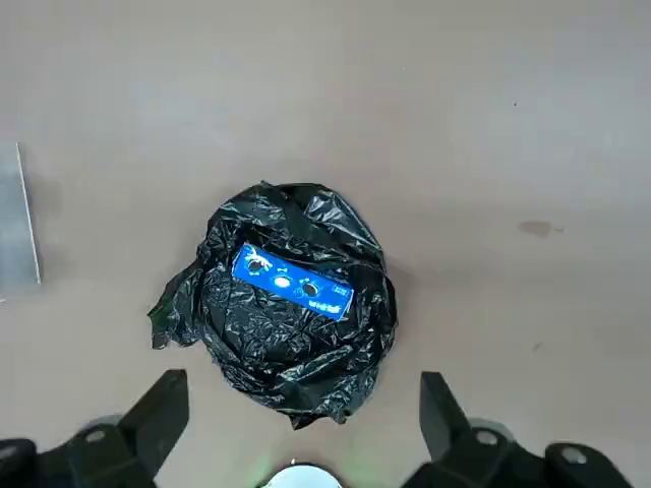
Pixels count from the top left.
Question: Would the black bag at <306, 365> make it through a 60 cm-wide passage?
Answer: yep

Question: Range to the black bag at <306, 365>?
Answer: 25.6 in

